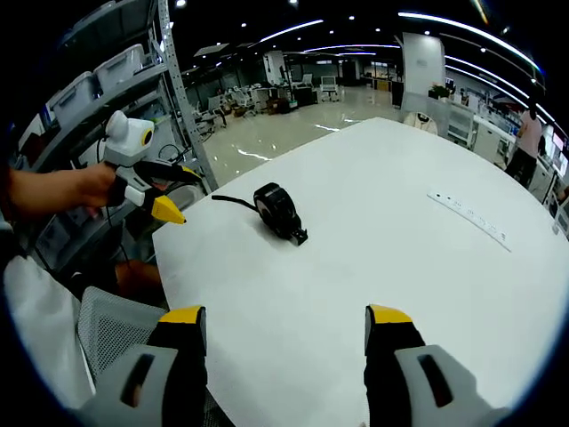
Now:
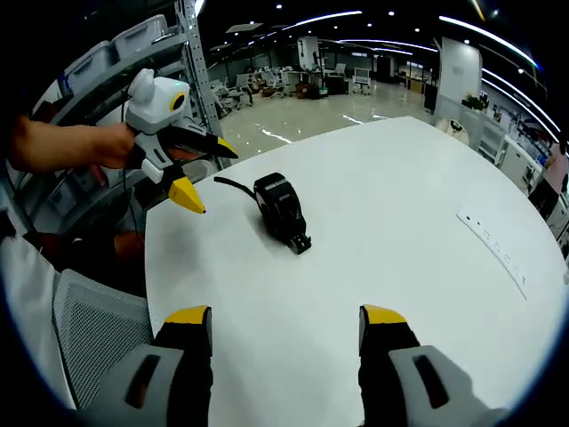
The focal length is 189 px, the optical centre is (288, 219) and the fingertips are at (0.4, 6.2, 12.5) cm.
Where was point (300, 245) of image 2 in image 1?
[299, 238]
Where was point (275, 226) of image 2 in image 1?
[276, 226]
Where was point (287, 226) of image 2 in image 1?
[286, 224]
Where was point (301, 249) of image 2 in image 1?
[301, 240]
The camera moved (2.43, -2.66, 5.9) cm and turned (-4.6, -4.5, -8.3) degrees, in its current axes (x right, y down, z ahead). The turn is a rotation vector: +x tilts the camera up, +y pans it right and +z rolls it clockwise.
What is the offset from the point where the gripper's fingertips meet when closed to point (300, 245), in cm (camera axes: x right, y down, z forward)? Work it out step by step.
Match in image 1: (299, 238)
Lens distortion: small
With the camera's turn undone = (299, 238) rotated by (4.6, 4.5, 8.3) degrees = (312, 225)
Shift in y = 225 - 245 = -20 px
Pixels from centre = 225 - 219 = 6 px
Depth = (focal length × move down - pixels from centre × move ahead) / shift = (189 × (-2.66) - 6 × 5.9) / (-20) = (-502.74 - 35.4) / (-20) = -538.14 / (-20) = 26.9 cm
Right of the camera = (x - centre x) × depth / focal length = (300 - 288) × 26.9 / 189 = 1.7 cm
Down from the camera = (y - centre y) × depth / focal length = (245 - 219) × 26.9 / 189 = 3.7 cm
Offset = (right, down, depth) - fingertips = (1.7, 3.7, 26.9) - (0.4, 6.2, 12.5) = (1.3, -2.5, 14.4) cm
If I closed now, would that point be between the fingertips? no
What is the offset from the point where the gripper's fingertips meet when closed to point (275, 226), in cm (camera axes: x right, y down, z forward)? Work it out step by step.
Match in image 1: (276, 226)
Lens distortion: small
With the camera's turn undone = (276, 226) rotated by (4.6, 4.5, 8.3) degrees = (291, 210)
Shift in x = 291 - 275 = 16 px
Pixels from centre = 291 - 288 = 3 px
Depth = (focal length × move right - pixels from centre × move ahead) / shift = (189 × 2.43 - 3 × 5.9) / 16 = (459.27 - 17.7) / 16 = 441.57 / 16 = 27.6 cm
Right of the camera = (x - centre x) × depth / focal length = (275 - 288) × 27.6 / 189 = -1.9 cm
Down from the camera = (y - centre y) × depth / focal length = (226 - 219) × 27.6 / 189 = 1.0 cm
Offset = (right, down, depth) - fingertips = (-1.9, 1.0, 27.6) - (0.4, 6.2, 12.5) = (-2.3, -5.2, 15.1) cm
If I closed now, would that point be between the fingertips? no
